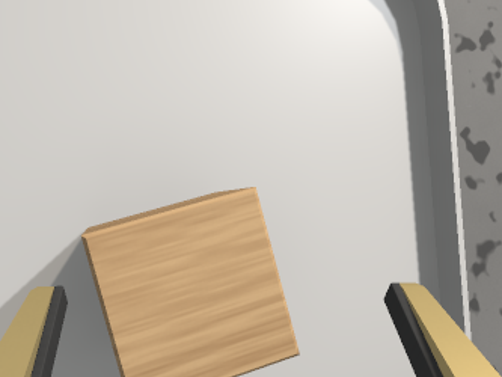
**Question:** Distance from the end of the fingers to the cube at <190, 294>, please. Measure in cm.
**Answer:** 1.0 cm

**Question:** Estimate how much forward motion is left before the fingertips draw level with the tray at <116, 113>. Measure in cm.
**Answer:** 6.9 cm

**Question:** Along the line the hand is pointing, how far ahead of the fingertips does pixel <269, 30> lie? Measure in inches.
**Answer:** 3.8 in

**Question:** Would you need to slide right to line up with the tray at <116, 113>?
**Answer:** nope

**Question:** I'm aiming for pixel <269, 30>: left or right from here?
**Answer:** right

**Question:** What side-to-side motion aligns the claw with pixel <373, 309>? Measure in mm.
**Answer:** right: 61 mm

